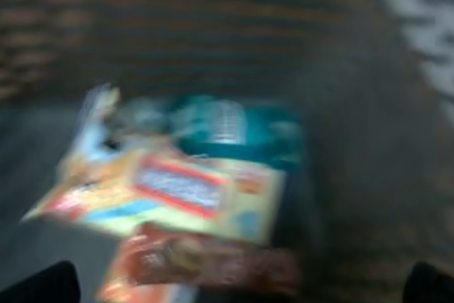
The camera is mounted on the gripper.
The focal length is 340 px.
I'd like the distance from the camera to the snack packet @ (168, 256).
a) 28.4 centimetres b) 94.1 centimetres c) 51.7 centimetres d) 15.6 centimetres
a) 28.4 centimetres

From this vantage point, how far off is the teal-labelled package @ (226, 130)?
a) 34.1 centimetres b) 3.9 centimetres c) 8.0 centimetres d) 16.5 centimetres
a) 34.1 centimetres

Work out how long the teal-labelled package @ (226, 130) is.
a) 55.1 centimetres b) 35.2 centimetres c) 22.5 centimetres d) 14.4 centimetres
d) 14.4 centimetres

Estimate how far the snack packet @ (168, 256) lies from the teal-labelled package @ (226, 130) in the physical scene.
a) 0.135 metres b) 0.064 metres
a) 0.135 metres

